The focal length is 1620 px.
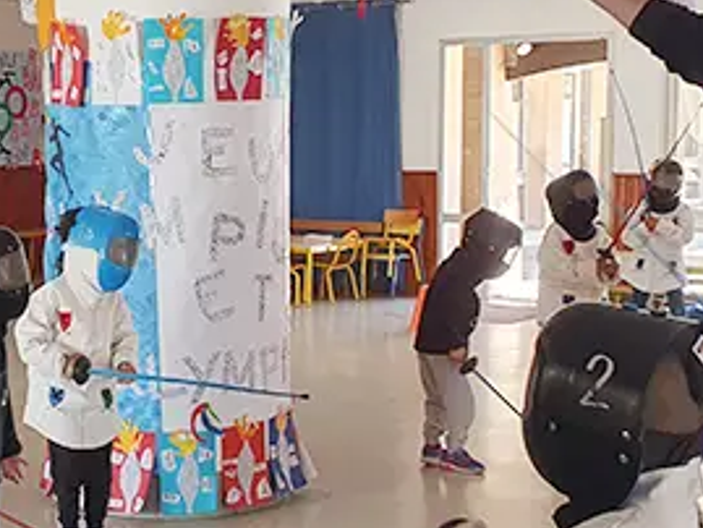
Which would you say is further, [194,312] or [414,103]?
[414,103]

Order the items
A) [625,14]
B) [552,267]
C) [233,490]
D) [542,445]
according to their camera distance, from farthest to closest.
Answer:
[552,267]
[233,490]
[625,14]
[542,445]

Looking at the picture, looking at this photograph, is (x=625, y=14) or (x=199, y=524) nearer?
(x=625, y=14)

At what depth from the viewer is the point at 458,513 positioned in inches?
249

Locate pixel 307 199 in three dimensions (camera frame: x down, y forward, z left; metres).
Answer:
(-0.60, 15.27, 0.42)

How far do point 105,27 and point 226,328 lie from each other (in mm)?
1251

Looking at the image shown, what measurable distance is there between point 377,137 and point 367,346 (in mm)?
4096

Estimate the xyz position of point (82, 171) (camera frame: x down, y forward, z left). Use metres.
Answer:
(-0.37, 6.34, 1.06)

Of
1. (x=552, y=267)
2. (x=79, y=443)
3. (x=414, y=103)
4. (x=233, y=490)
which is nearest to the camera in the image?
(x=79, y=443)

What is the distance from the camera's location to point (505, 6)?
561 inches

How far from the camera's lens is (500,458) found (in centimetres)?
751

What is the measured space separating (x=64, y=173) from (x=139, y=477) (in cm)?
125

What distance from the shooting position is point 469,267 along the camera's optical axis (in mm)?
7149

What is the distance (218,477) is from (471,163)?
948cm

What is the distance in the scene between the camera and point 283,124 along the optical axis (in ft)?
21.2

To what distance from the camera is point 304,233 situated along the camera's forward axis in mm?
15043

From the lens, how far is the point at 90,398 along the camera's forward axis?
17.7 feet

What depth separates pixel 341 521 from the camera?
627 cm

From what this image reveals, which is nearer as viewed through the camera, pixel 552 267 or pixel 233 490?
pixel 233 490

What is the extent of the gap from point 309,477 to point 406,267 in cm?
807

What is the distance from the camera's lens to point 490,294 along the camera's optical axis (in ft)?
47.6

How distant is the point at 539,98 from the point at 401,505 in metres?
10.6

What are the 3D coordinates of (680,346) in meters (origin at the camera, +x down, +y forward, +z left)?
(0.10, 2.01, -0.40)
